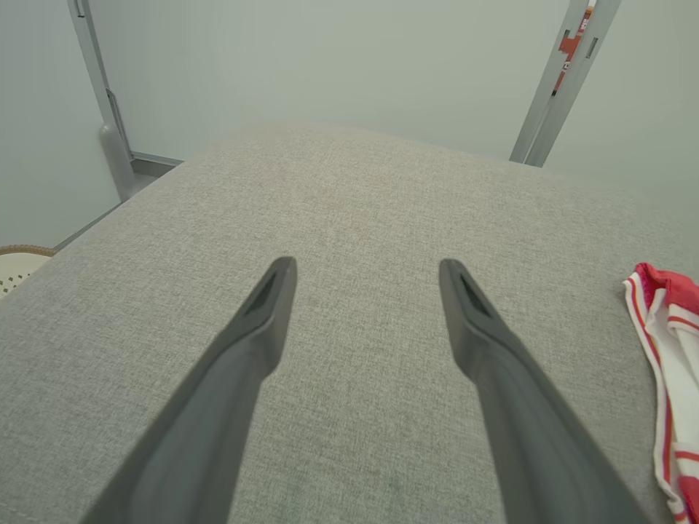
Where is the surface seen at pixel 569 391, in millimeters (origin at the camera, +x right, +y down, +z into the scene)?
(133, 79, 213)

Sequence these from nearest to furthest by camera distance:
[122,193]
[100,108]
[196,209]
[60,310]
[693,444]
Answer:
[693,444], [60,310], [196,209], [100,108], [122,193]

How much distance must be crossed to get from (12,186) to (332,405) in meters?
0.658

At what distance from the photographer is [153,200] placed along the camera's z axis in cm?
33.4

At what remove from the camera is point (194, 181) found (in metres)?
0.360

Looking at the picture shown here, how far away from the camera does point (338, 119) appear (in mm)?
807

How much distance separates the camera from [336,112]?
2.629 feet

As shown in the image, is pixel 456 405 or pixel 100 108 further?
pixel 100 108

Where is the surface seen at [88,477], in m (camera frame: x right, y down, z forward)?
(-0.128, 0.106, 0.173)

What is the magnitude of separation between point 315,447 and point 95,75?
77.7 centimetres

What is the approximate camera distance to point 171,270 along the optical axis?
0.262 m

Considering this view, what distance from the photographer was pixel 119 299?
0.241 m

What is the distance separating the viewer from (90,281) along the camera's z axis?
25.2 cm

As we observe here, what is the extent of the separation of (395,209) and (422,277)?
88 mm

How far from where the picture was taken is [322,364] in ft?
0.715

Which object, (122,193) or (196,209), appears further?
(122,193)

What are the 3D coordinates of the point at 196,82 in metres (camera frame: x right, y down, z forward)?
(-0.360, -0.423, 0.824)

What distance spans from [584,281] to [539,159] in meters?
0.591

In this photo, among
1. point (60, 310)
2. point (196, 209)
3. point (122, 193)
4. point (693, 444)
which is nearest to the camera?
point (693, 444)

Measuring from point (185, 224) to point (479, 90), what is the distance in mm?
657

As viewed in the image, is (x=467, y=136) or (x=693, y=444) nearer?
(x=693, y=444)

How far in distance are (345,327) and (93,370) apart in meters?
0.151

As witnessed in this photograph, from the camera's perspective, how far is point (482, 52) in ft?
2.181
